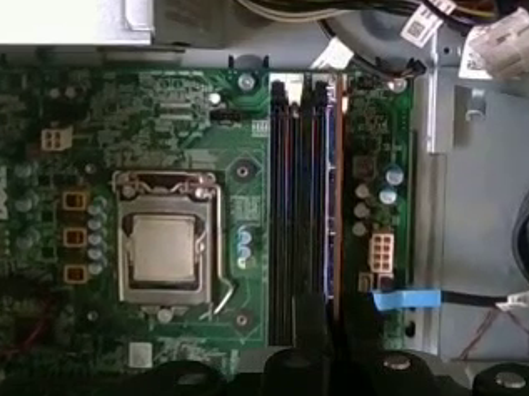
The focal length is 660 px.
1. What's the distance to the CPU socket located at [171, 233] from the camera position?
Looks like 32.0 centimeters.
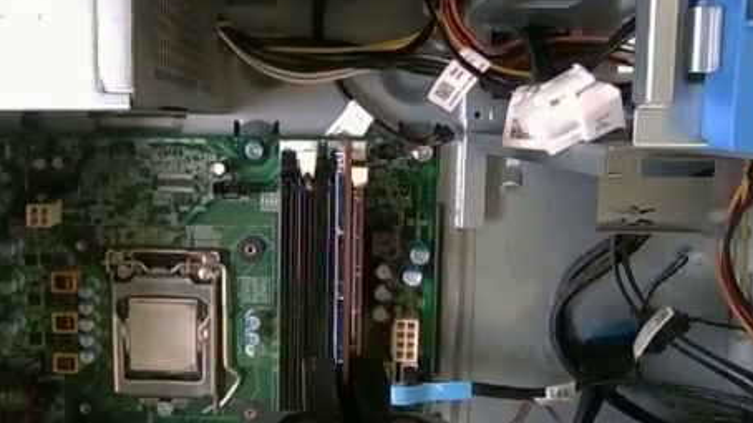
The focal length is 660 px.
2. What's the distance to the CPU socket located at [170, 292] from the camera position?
Looks like 28.6 centimeters.
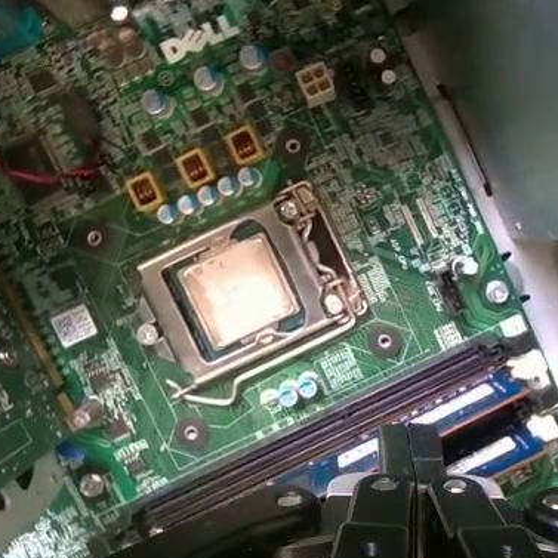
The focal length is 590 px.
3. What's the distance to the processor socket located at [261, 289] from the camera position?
Looks like 19.8 centimeters.
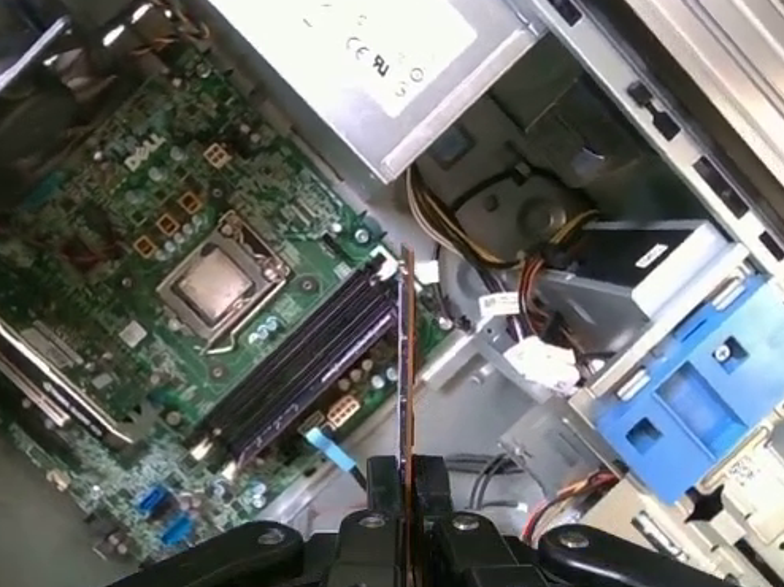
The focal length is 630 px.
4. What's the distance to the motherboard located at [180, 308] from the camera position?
Looks like 36.6 centimeters.
